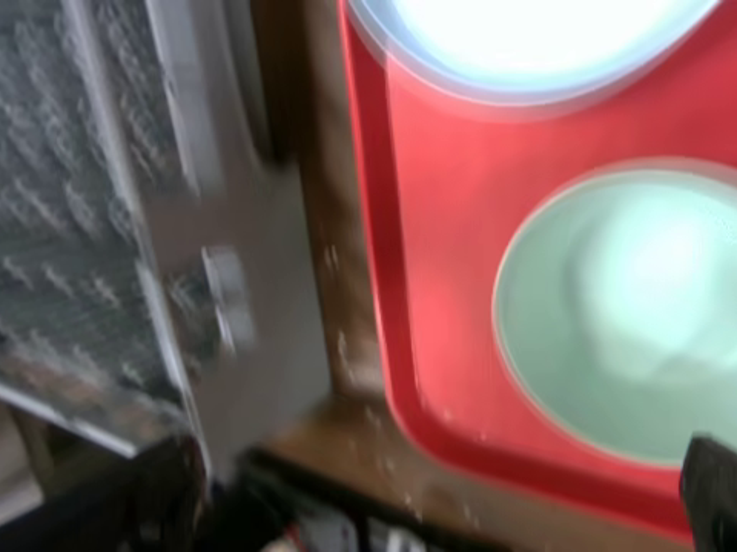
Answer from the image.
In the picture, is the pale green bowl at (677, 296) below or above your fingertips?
above
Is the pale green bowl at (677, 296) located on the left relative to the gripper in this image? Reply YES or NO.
NO
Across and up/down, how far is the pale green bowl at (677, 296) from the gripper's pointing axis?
right by 10.2 cm, then down by 2.7 cm
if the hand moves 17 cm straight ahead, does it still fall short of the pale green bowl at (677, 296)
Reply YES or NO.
NO
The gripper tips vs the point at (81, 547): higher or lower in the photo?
higher
